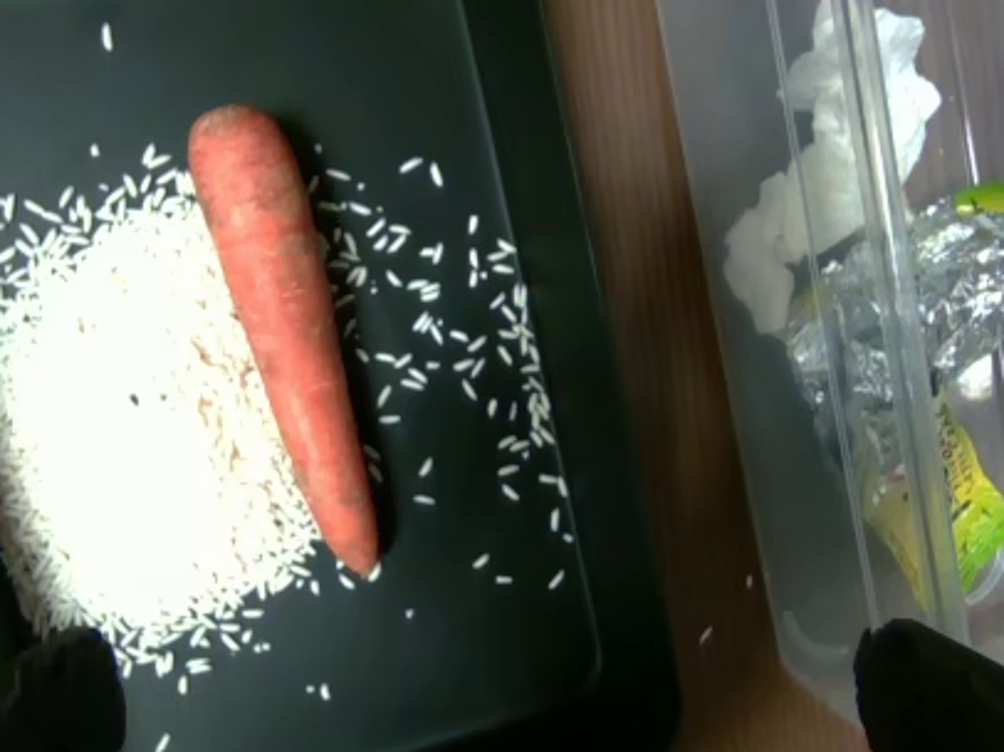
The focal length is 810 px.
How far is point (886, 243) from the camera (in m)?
0.178
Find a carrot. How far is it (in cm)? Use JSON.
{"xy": [243, 162], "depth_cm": 21.5}
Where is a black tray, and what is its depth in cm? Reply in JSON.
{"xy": [495, 718], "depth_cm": 26.7}
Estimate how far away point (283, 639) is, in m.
0.248
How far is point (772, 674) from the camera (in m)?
0.293
